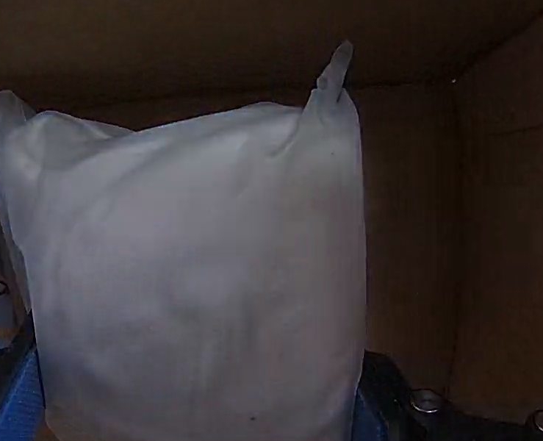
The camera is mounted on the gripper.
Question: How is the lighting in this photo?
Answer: Dim and dark

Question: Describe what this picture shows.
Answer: A white, plastic-wrapped pack is in front of the camera inside a brown cardboard box, with blue and black gripper parts at the lower edges.

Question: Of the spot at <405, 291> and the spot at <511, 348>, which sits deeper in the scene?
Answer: the spot at <405, 291>

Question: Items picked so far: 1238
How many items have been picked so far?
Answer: 1238 items

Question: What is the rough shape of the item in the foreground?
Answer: Roughly rectangular

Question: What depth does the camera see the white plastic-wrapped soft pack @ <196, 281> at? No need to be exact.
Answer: 88 mm

